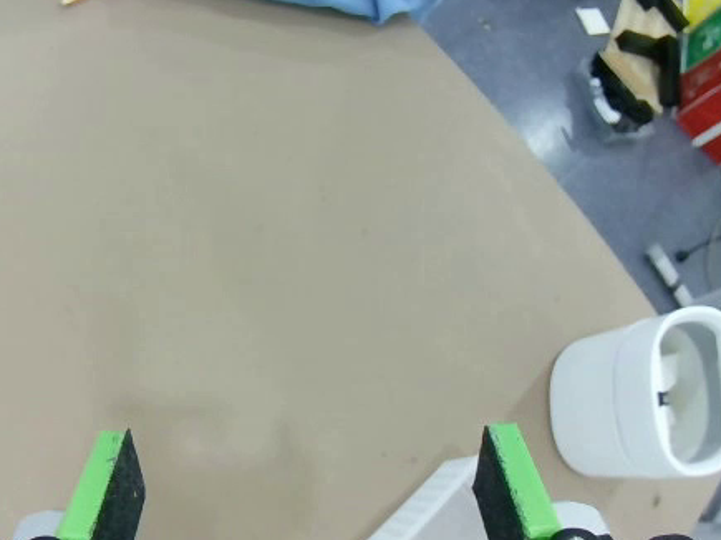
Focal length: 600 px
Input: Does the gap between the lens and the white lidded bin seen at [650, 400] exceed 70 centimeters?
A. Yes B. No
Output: B.
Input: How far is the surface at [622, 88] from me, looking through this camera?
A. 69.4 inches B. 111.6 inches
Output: A.
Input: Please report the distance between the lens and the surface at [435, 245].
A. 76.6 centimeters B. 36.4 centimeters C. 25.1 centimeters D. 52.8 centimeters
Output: D.
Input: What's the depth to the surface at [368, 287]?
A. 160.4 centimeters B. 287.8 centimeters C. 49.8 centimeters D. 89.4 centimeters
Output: C.
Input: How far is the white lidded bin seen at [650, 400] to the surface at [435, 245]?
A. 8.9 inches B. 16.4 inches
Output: A.
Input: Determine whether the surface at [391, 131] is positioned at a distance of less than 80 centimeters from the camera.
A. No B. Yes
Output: B.
